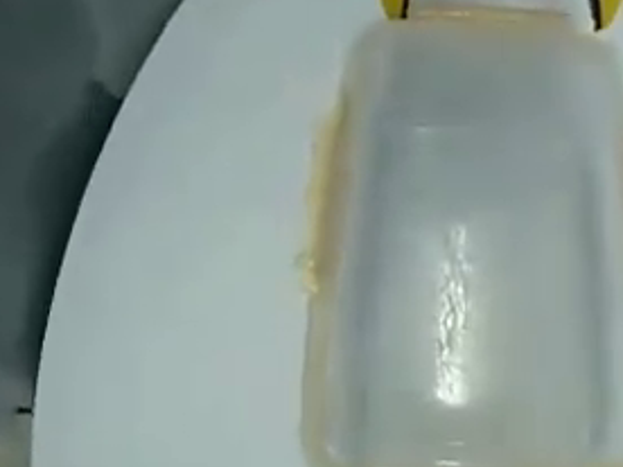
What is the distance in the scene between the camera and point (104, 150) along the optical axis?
0.969ft

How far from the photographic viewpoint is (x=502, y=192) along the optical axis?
0.701 feet

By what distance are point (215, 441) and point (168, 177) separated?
0.478 ft

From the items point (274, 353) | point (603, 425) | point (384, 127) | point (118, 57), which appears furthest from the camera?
point (118, 57)

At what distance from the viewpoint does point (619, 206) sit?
0.641 feet

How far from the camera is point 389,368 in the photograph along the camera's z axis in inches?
7.67

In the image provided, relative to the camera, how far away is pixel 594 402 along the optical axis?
16.4 cm

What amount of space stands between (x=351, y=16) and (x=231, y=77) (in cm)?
8.5

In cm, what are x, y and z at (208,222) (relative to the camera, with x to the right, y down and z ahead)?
(-5.5, -0.6, 24.8)

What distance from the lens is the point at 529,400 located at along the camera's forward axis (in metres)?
0.173

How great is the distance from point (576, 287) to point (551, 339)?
2.7 cm

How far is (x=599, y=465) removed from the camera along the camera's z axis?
153 millimetres

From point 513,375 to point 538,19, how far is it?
221 millimetres

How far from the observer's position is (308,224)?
23.2 centimetres

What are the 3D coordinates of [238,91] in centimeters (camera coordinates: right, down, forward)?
(-4.9, -8.6, 28.3)

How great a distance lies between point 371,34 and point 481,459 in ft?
0.799

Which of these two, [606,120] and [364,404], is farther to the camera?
[606,120]

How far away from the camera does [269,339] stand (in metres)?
0.214

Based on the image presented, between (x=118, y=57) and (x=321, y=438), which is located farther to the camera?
(x=118, y=57)

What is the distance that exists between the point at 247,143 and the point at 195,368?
122 millimetres

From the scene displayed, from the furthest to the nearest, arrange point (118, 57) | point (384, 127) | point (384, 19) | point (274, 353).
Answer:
1. point (118, 57)
2. point (384, 19)
3. point (384, 127)
4. point (274, 353)

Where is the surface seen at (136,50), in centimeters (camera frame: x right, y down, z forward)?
(-15.1, -14.5, 35.0)

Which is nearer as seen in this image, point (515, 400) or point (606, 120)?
point (515, 400)
